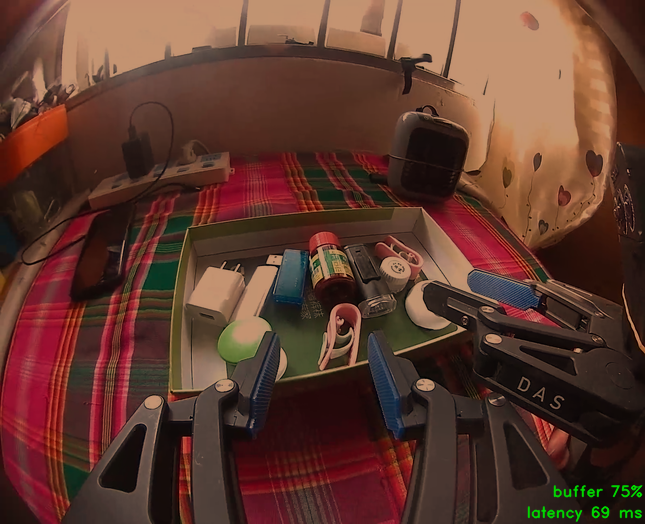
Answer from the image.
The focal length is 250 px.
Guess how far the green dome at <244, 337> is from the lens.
approximately 139 mm

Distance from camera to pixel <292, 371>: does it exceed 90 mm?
yes

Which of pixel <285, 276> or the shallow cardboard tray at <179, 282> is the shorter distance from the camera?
the shallow cardboard tray at <179, 282>

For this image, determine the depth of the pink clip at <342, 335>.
approximately 168 mm

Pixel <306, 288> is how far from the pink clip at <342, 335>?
approximately 55 mm

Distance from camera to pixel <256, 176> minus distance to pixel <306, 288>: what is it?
approximately 149 mm

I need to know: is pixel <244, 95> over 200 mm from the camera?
yes

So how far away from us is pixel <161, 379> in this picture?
approximately 136 mm

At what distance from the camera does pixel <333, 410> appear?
approximately 141 mm

